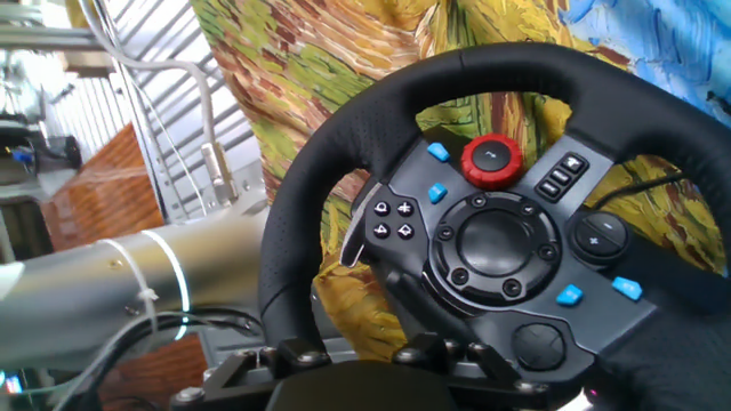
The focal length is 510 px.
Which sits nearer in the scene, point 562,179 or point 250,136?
point 562,179

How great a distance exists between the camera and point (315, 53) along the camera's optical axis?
55.9cm

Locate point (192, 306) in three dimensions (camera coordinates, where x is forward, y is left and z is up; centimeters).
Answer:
(53.0, 18.1, -10.9)

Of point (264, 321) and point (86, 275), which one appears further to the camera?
point (86, 275)

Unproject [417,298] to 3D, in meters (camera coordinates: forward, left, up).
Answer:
(0.344, -0.032, -0.065)

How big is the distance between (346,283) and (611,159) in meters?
0.367

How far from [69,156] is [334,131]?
3.554 feet

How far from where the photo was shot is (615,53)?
0.372 metres

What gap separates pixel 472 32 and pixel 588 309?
0.876 feet

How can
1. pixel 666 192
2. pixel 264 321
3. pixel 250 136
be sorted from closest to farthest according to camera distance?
pixel 264 321 → pixel 666 192 → pixel 250 136

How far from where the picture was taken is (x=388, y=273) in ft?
1.188

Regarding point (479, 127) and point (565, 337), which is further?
point (479, 127)

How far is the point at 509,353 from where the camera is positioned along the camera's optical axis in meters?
0.258

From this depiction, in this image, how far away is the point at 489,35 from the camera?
1.384 ft

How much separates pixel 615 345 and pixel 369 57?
0.361m

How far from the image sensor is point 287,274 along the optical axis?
292 mm

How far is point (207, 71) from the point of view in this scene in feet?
2.271

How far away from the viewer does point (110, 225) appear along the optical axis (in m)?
1.122

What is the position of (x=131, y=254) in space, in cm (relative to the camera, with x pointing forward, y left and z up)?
(50.2, 22.9, -5.2)

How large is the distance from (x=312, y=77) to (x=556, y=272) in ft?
1.250

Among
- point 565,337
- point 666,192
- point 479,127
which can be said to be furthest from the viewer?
point 479,127

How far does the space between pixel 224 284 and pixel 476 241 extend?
360mm

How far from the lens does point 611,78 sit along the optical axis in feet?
0.957
